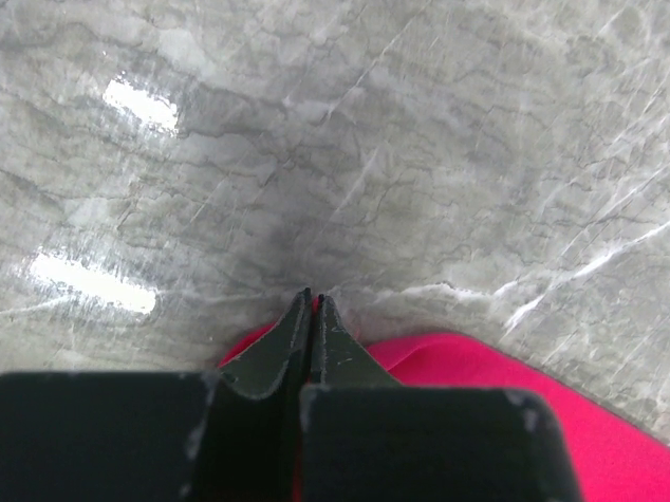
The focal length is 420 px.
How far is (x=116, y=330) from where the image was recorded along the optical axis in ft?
0.457

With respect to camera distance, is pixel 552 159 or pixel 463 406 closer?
pixel 463 406

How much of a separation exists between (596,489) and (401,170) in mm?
205

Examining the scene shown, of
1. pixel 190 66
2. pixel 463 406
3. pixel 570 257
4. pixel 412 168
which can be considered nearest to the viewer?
pixel 463 406

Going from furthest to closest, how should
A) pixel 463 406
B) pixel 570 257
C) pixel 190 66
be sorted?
pixel 570 257, pixel 190 66, pixel 463 406

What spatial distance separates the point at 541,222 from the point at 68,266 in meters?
0.175

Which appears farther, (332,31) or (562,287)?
(562,287)

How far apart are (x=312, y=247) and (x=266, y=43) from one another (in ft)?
0.222

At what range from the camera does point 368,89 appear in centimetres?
13.9

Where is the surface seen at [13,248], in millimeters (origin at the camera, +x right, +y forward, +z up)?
(-99, 125, 1)

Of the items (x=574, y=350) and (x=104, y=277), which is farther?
(x=574, y=350)

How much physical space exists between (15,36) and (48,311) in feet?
0.266

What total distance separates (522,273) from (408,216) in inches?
2.34

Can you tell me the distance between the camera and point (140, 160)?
0.419ft

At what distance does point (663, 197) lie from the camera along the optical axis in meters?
0.181

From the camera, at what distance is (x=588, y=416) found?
0.203 meters

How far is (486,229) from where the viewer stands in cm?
16.4

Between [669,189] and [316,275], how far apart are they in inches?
6.35

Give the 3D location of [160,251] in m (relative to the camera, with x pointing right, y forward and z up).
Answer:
(-0.058, 0.136, 0.000)

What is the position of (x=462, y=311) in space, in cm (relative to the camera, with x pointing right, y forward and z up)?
(5.3, 17.1, -2.5)

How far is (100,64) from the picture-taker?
11.9cm

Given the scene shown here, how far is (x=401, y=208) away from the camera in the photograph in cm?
15.3

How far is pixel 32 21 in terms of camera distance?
0.113 m
